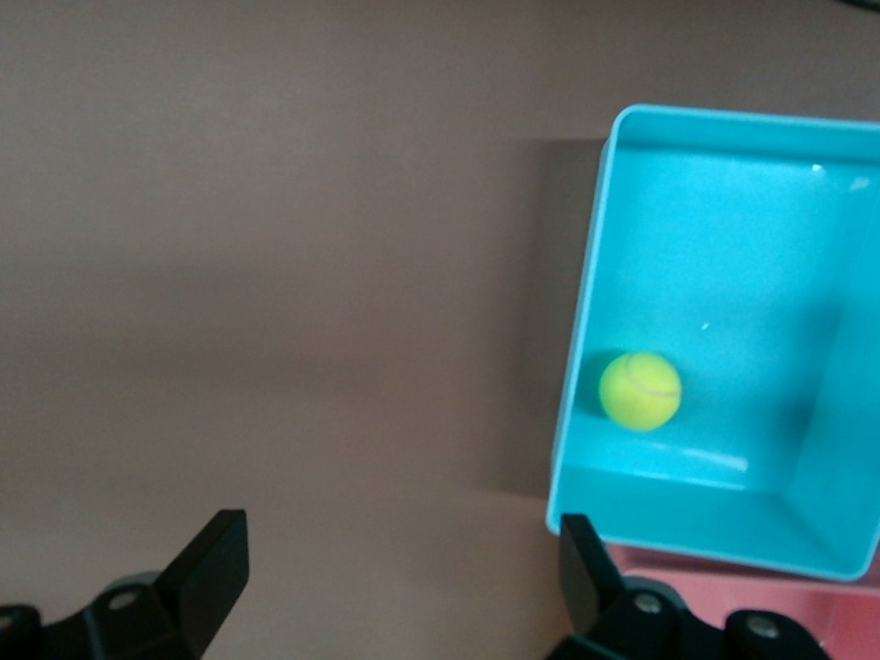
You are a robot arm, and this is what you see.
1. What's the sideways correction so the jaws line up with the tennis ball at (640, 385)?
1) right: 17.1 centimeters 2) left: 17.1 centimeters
1
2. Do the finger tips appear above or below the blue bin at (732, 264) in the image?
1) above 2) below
2
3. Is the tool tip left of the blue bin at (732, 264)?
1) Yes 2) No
1
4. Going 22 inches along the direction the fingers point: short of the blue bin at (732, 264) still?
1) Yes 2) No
2
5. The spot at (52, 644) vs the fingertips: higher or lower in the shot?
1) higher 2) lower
2
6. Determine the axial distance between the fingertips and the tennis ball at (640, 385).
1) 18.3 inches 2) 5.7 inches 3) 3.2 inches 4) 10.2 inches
4
